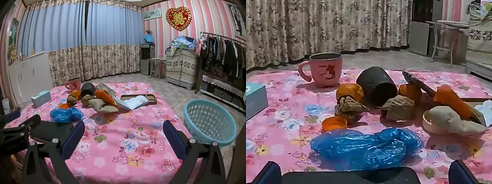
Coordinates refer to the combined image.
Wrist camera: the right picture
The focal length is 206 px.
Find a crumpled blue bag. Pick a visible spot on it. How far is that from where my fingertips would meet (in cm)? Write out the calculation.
Where the fingertips would meet: pixel (363, 159), depth ≈ 13.1 cm
Crumpled blue bag: pixel (367, 148), depth ≈ 23.0 cm
Forward = object depth - fingertip depth = 23.0 - 13.1 = 9.9 cm
Right of the fingertips ≈ 0.5 cm
Down from the fingertips ≈ 1.4 cm
Straight-line distance = √(forward² + right² + down²) = √(9.9² + 0.5² + 1.4²) = 10.0 cm
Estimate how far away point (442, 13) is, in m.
2.661
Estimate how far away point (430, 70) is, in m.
2.232
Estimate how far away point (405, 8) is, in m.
2.856
